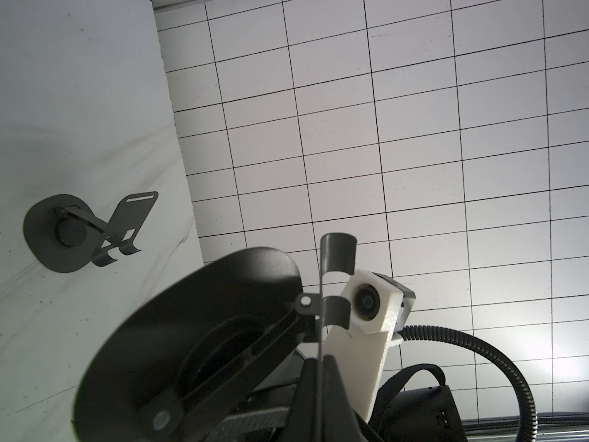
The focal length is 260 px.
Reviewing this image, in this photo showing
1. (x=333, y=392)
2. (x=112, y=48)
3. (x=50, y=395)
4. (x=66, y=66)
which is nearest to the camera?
(x=333, y=392)

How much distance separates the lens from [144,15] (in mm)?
515

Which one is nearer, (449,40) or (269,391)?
(269,391)

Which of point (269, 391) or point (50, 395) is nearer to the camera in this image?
point (269, 391)

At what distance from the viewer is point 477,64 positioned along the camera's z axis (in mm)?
503

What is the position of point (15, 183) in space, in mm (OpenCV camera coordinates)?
(-282, -35, 283)

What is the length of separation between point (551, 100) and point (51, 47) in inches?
32.47

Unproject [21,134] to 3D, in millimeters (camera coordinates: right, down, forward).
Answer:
(-286, -85, 293)

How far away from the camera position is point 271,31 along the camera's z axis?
55.0 centimetres

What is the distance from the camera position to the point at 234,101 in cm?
58.2

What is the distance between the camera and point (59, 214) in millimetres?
314

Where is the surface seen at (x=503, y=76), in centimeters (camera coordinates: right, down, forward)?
(42.0, -27.2, 50.0)

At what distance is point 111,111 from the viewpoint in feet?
1.35

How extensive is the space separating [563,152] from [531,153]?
62 mm

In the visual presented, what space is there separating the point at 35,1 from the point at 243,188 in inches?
15.00

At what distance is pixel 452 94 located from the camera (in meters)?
0.52

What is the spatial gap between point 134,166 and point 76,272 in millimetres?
179

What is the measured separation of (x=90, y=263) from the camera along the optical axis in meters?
0.35

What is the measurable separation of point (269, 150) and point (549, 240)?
63.2 cm

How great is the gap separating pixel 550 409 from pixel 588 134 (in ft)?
1.92

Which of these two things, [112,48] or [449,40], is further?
[449,40]

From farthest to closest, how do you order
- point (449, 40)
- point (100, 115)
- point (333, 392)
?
point (449, 40)
point (100, 115)
point (333, 392)

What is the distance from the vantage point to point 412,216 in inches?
22.14
